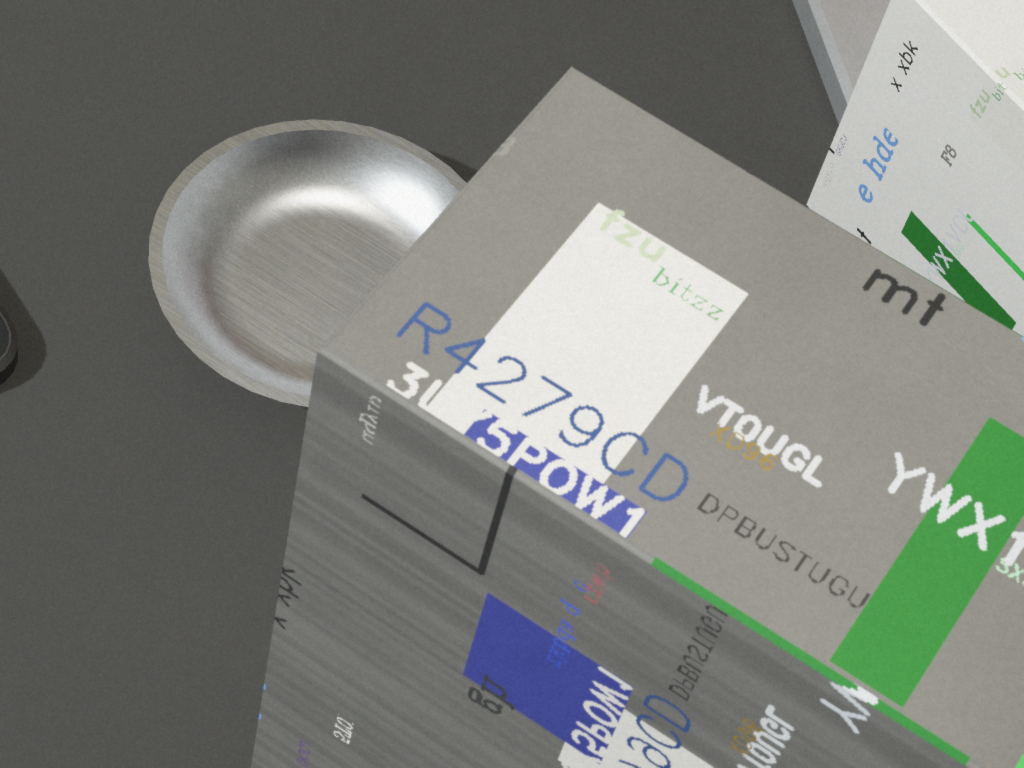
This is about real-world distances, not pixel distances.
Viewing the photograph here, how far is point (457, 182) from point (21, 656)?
5.89 inches

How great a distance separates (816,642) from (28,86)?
353mm

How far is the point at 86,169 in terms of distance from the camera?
1.921 ft

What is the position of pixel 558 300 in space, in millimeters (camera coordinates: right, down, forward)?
(6, -10, 314)

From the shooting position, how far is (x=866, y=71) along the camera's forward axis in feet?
1.835

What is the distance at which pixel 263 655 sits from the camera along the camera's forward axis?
20.62 inches

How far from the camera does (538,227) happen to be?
1.050ft

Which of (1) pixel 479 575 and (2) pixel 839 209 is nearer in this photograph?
(1) pixel 479 575

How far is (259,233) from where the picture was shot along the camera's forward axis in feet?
1.897

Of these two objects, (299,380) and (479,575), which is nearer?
(479,575)

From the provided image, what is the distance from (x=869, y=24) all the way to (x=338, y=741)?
314 mm

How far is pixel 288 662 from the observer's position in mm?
370

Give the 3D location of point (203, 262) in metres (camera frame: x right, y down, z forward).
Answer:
(-0.070, -0.027, 0.569)

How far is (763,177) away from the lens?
61.6 centimetres

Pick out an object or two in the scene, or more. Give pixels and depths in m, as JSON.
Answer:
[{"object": "bowl", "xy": [287, 242], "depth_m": 0.578}]

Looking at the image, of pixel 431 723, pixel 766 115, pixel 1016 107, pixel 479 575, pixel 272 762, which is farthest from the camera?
pixel 766 115

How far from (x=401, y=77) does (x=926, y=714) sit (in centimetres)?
35.3

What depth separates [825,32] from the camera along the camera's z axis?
63.1 centimetres
